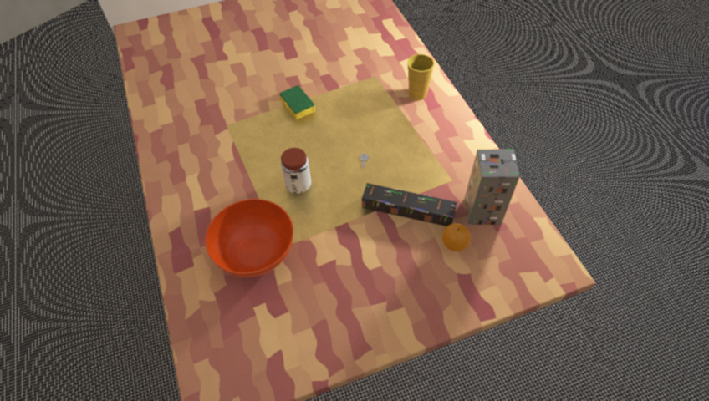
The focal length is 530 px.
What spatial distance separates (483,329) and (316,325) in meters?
0.34

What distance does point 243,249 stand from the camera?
1.15 meters

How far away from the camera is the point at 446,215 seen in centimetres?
114.6

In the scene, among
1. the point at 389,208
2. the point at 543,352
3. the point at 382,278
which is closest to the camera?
the point at 382,278

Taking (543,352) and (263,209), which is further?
(543,352)

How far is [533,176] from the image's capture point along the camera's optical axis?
2296 mm

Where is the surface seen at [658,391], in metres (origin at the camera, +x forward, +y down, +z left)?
(1.758, 0.639, -1.017)

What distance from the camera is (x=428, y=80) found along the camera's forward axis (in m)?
1.36

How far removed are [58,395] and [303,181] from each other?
127.4cm

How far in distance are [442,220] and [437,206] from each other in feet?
0.10

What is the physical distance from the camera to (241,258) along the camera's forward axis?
3.721 feet

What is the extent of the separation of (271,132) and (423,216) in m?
0.46

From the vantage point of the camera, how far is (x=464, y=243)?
43.43 inches

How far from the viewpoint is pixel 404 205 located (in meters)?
1.17

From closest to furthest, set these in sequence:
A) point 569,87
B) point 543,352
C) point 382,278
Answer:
point 382,278, point 543,352, point 569,87

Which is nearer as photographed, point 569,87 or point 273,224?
point 273,224

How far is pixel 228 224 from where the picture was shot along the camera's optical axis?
1.15 meters

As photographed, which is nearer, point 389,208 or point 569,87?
point 389,208

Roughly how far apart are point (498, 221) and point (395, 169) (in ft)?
0.91

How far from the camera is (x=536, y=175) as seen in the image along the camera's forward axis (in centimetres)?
229.8

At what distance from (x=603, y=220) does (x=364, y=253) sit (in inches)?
56.19

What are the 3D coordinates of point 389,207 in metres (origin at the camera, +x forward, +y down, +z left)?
(1.179, 0.016, -0.078)

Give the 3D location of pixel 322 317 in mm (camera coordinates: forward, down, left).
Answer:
(1057, 236, 65)
